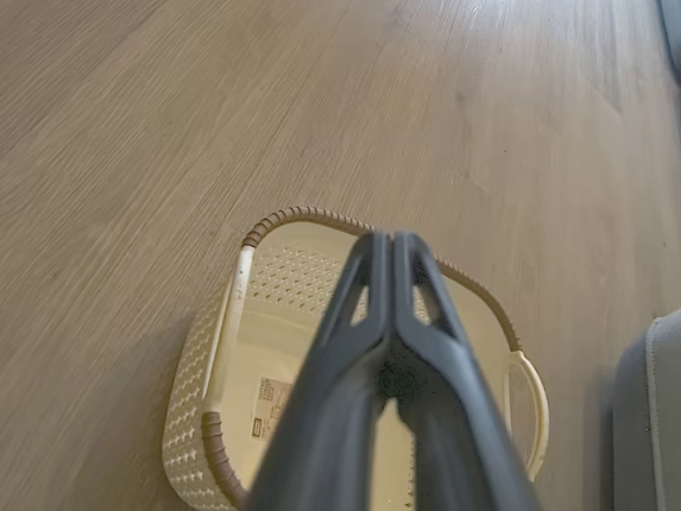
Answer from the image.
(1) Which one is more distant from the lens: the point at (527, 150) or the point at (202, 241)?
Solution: point at (527, 150)
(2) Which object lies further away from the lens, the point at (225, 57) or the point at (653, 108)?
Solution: point at (653, 108)
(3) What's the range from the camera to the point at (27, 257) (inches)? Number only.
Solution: 19.7
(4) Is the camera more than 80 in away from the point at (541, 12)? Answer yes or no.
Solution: No
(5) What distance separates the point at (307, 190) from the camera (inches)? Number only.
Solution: 27.3
